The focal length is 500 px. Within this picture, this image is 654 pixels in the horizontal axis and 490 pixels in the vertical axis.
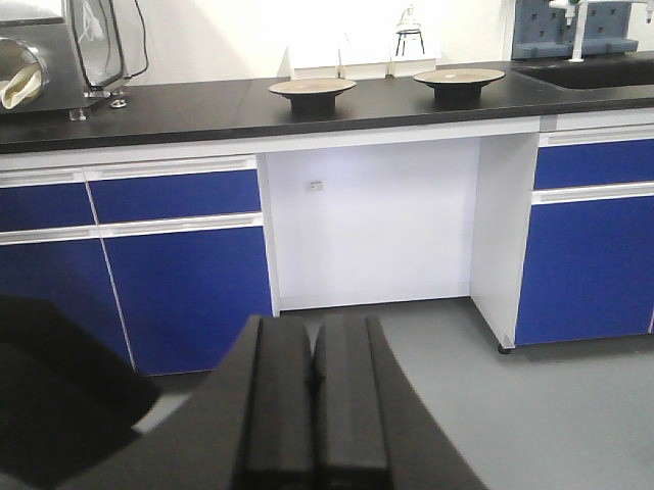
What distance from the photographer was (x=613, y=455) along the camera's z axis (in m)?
1.16

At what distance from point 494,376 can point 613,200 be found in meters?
0.57

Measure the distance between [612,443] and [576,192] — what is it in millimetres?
601

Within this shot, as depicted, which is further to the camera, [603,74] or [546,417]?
[603,74]

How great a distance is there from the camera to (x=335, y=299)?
5.721 feet

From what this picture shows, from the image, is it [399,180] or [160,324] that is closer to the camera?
[160,324]

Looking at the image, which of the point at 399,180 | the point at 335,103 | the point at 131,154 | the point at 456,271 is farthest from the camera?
the point at 456,271

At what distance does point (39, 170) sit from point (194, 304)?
479 mm

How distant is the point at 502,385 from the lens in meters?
1.40

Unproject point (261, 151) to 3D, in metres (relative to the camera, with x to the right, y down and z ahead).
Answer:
(-0.120, -0.163, 1.141)

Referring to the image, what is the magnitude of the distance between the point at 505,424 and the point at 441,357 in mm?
279

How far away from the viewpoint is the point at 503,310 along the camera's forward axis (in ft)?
4.86

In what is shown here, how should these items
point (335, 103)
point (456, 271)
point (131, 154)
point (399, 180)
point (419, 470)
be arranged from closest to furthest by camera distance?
1. point (419, 470)
2. point (131, 154)
3. point (335, 103)
4. point (399, 180)
5. point (456, 271)

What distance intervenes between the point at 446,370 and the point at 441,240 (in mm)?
426

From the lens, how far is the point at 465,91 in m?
1.22

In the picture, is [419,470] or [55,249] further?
[55,249]

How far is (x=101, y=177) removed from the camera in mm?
1158

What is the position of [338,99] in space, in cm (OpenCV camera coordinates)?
(6.5, -32.9, 133.5)

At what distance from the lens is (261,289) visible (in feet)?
4.28

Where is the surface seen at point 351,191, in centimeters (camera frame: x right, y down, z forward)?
(11.6, -10.1, 158.5)

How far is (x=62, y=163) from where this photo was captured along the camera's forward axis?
1.13 meters

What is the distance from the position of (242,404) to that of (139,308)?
4.287 ft

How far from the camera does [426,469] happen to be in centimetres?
7.0
